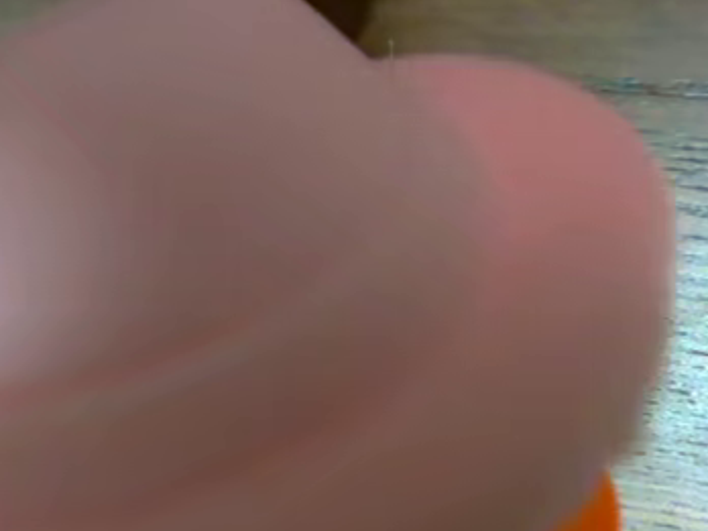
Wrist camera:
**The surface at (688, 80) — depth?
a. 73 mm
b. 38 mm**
a. 73 mm

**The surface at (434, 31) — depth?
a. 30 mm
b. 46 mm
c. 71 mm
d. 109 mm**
c. 71 mm

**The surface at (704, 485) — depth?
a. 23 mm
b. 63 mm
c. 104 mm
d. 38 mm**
c. 104 mm

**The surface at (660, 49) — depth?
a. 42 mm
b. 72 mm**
b. 72 mm

